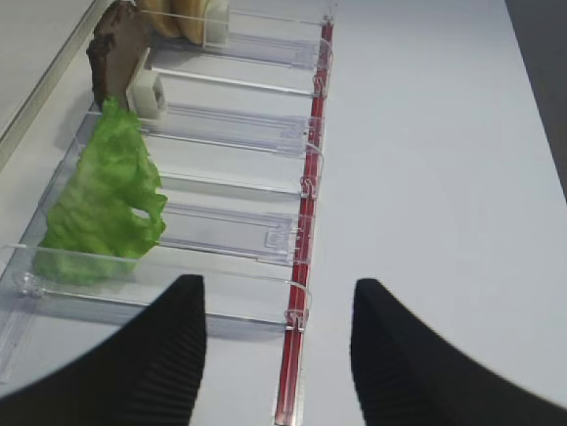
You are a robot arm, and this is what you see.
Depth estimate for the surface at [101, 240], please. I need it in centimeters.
29 cm.
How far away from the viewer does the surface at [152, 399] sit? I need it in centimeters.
8 cm.
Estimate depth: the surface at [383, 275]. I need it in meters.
0.33 m.
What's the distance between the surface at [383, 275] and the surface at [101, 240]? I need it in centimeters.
18 cm.
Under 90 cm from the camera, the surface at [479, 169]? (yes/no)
Yes.
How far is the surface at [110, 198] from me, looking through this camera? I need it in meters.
0.28 m.
